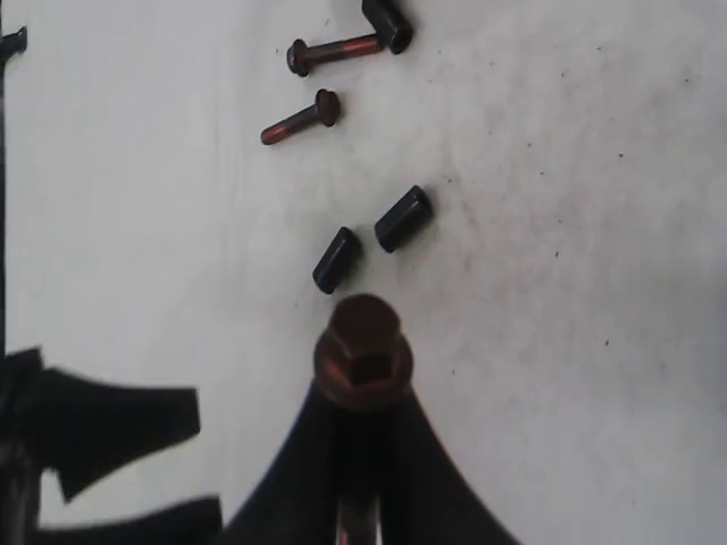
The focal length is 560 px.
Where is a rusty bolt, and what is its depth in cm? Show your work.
Pixel: (365, 362)
Opposite edges: (364, 295), (364, 411)
Span in the image = 411 - 295 = 116 px
Physical span ≈ 2.0 cm
Distance from the camera = focal length · physical span / span in the image = 560 · 2.0 / 116 = 9.7 cm
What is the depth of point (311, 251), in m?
0.36
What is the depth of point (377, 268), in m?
0.32
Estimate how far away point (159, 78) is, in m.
0.44
